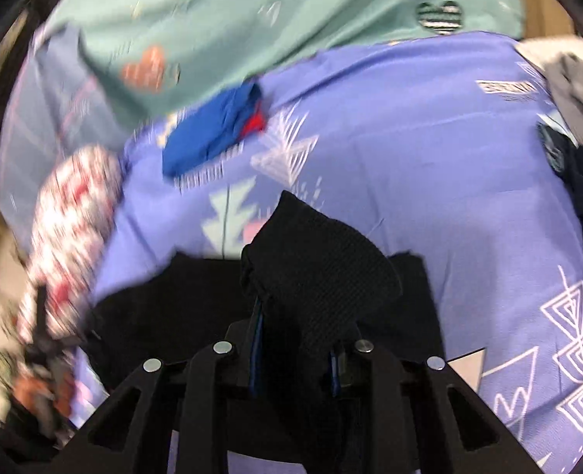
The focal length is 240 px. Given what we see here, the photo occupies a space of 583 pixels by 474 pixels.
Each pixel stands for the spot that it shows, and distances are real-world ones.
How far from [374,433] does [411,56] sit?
21.14 inches

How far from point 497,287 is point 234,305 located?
273mm

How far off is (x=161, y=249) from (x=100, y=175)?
0.363 meters

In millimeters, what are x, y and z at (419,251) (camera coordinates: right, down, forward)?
(123, 14, 206)

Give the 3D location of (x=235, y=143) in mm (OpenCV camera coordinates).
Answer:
(-94, -158, 373)

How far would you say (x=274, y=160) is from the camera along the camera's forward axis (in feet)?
1.127

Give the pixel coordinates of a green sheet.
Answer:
(220,35)

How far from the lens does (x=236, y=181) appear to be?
358 mm

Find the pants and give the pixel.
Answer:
[321, 268]

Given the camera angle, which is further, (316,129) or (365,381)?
(316,129)

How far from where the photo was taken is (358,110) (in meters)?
0.321

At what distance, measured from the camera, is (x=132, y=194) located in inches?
19.54

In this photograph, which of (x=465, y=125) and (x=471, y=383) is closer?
(x=471, y=383)

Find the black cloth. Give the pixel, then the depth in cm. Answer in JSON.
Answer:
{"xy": [181, 299], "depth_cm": 28.7}

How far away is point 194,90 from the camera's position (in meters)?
0.505

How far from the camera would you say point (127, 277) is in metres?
0.386

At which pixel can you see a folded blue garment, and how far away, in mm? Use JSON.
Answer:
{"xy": [212, 132], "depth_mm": 360}

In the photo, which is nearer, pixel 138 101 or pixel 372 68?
pixel 372 68

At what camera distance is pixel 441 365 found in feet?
0.198

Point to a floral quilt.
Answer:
(69, 229)

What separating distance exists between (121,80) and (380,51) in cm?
64.1

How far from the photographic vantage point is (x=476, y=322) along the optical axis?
151mm
